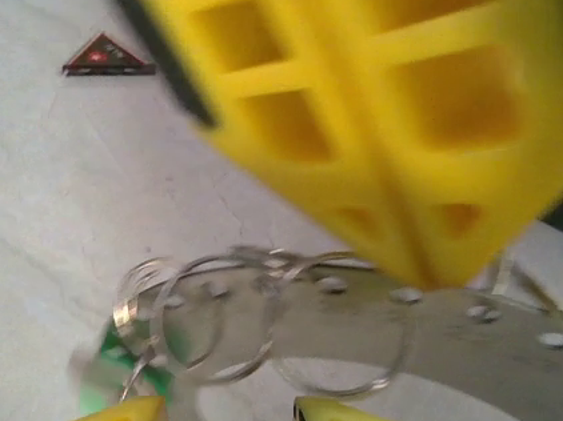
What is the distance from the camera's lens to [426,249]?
0.208 feet

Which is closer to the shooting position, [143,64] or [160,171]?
[160,171]

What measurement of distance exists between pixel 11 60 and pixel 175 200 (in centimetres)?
19.0

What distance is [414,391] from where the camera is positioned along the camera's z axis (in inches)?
10.19

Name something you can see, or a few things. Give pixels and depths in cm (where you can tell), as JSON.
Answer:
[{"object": "small dark red triangle", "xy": [110, 56], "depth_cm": 40.0}, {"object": "blurred green key", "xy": [118, 356]}]

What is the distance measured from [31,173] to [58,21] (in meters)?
0.20

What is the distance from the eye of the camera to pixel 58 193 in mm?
295

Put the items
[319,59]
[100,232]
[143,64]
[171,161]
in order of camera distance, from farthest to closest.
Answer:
[143,64]
[171,161]
[100,232]
[319,59]

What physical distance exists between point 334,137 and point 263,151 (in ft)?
0.04

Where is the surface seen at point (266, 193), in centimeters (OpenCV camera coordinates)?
(-1.0, -1.0, 33.7)

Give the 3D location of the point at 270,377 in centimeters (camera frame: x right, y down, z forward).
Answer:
(-0.6, 7.9, 24.4)

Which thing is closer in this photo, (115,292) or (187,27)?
(187,27)

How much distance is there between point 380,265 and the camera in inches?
2.71

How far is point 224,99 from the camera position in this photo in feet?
0.20

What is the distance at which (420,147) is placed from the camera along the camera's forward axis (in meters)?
0.05

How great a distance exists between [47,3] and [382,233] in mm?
487

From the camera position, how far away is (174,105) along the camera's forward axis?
15.04 inches

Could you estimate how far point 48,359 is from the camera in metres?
0.22
